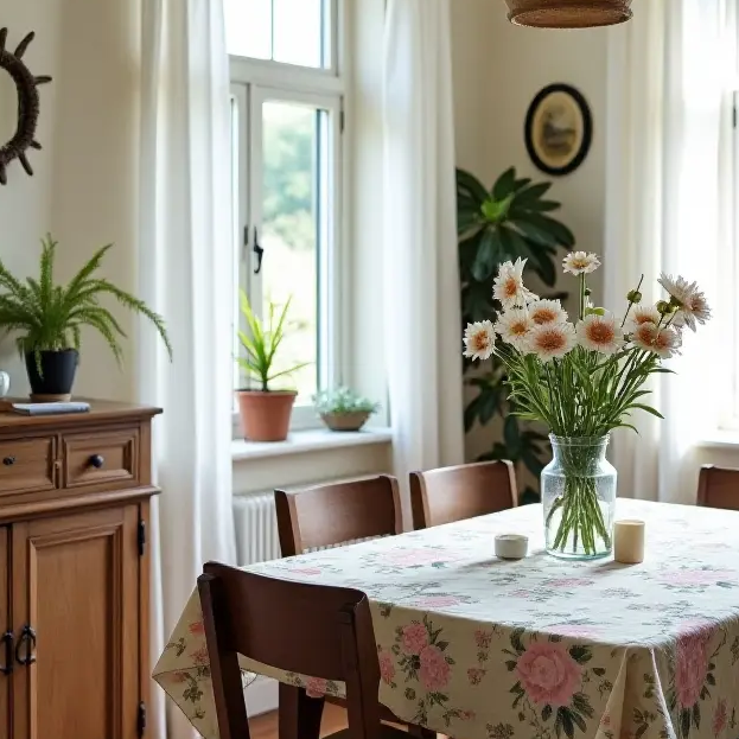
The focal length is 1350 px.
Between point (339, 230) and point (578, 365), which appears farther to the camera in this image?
point (339, 230)

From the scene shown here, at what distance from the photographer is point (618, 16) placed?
103 inches

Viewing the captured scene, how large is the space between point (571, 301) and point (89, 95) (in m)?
1.90

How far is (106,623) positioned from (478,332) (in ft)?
4.34

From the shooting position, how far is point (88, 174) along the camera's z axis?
3.83 metres

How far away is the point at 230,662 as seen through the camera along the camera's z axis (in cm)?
232

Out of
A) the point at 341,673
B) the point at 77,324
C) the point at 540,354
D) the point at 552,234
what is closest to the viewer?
the point at 341,673

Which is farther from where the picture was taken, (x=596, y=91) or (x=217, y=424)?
(x=596, y=91)

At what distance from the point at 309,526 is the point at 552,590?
79 cm

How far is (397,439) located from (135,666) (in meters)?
1.45

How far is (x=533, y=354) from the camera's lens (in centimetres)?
265

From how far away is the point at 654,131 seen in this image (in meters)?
4.41

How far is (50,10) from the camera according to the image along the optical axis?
3.72 metres

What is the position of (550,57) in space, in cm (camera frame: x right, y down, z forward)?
(67, -115, 491)

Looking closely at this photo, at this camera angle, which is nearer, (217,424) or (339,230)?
(217,424)

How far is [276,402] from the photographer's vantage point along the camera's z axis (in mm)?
4395

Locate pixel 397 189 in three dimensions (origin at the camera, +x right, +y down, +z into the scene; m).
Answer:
(0.10, -0.62, 4.59)

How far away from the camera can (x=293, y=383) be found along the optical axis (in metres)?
4.72

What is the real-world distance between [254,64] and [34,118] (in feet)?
3.31

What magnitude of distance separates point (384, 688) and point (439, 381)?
2.39 m

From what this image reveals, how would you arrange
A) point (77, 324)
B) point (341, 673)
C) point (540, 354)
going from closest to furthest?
point (341, 673), point (540, 354), point (77, 324)

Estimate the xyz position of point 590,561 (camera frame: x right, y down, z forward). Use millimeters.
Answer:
(452, 394, 2735)

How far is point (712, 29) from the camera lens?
14.1ft
